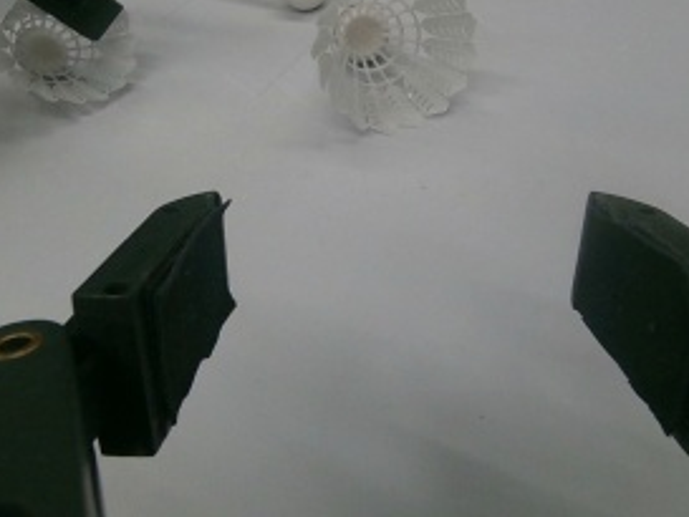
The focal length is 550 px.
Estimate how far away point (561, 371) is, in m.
0.14
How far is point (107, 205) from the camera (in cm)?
21.4
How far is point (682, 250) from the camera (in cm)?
7.5
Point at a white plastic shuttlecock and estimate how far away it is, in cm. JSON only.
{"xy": [392, 51], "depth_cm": 22.4}
